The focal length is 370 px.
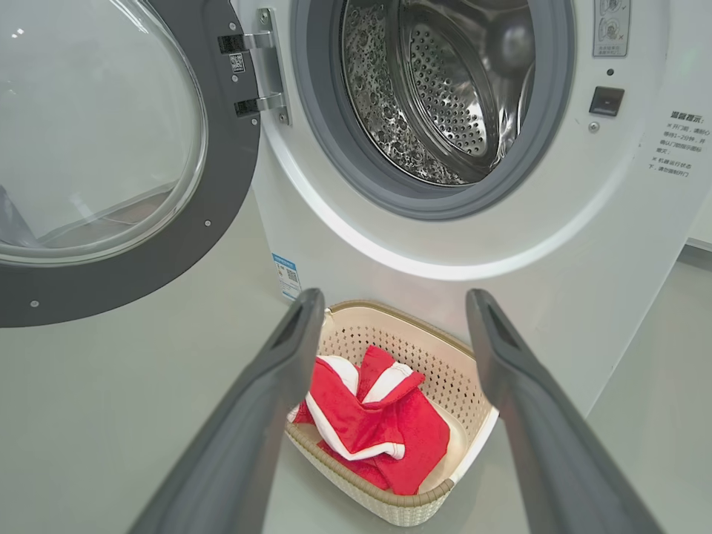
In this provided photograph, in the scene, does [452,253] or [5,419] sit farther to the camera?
[5,419]

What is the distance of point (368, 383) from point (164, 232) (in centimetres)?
33.4

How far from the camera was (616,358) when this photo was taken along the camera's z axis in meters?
0.36

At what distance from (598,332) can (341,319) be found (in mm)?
340

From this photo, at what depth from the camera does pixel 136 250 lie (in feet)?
1.46

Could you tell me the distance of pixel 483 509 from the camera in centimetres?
42.7

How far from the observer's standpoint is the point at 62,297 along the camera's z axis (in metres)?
0.41

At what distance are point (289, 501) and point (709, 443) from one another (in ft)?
2.00

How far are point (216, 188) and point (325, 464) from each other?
1.186 feet

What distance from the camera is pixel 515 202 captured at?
1.201 ft

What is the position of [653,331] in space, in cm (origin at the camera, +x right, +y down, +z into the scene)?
(57.2, 12.2, 64.2)

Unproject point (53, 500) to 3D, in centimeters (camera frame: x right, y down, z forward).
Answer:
(-40.7, 31.3, 46.6)

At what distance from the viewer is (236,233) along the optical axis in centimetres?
104.3

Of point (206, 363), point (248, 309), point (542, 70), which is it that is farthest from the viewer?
point (248, 309)

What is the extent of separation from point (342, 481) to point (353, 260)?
0.952 ft

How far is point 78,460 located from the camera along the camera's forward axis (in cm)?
51.4

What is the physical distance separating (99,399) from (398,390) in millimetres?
506

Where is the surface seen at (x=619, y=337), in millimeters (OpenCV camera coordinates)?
(269, 71, 343)

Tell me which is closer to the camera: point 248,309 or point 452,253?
point 452,253

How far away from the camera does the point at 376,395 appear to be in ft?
1.61

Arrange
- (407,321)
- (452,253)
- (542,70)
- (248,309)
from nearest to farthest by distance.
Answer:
(542,70), (452,253), (407,321), (248,309)

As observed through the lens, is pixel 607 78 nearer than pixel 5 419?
Yes

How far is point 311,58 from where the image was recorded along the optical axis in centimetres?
45.1
